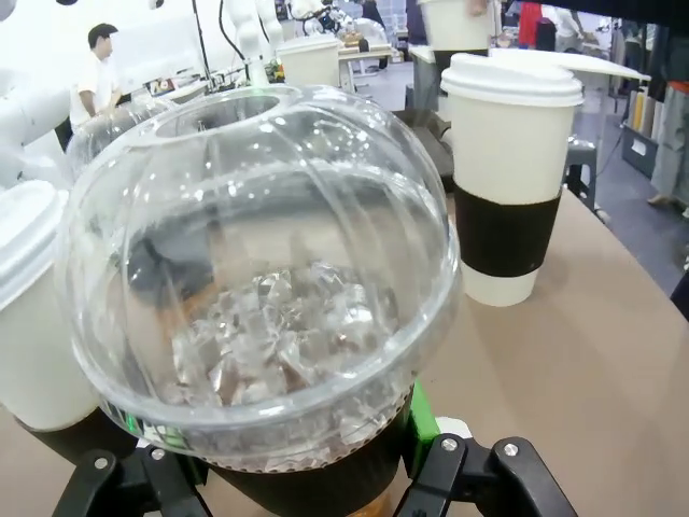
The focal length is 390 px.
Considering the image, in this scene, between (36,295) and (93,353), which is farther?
(36,295)

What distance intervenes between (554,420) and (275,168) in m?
0.211

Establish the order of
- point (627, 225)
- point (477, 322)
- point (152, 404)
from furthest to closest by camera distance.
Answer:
point (627, 225) → point (477, 322) → point (152, 404)

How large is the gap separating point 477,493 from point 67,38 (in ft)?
9.630

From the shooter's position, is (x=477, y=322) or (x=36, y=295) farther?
(x=477, y=322)

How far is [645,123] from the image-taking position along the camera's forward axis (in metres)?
2.203

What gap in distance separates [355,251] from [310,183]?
0.054 ft

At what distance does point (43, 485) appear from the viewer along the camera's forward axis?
0.586 ft

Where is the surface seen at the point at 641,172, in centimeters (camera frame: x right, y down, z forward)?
(230.8, -74.7, 235.8)

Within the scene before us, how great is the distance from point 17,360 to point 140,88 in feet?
7.403

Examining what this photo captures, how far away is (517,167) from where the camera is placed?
204 millimetres

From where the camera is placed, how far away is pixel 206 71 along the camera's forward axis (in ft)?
6.932

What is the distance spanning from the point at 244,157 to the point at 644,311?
31.3 centimetres

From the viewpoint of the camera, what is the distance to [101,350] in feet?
0.231

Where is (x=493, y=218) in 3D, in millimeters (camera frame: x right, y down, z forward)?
(93, -32, 231)

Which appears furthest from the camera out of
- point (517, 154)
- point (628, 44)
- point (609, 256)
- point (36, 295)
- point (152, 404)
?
point (628, 44)

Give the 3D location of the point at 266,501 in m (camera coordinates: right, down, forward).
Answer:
(-0.025, 0.074, 0.107)

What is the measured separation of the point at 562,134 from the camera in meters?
0.189

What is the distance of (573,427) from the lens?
18.7 cm

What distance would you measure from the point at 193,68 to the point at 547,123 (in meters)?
2.404

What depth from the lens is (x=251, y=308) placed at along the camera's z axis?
2.91 inches

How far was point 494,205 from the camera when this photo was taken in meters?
0.226

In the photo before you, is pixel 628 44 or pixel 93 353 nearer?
pixel 93 353
